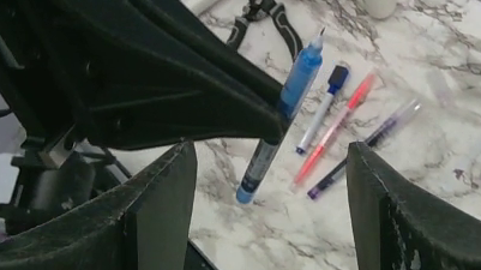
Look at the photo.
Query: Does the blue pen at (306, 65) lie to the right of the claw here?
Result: Yes.
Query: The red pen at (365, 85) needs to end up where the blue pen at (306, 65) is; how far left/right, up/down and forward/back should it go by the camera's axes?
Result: Left: 7.4 cm, up: 0.3 cm, back: 32.0 cm.
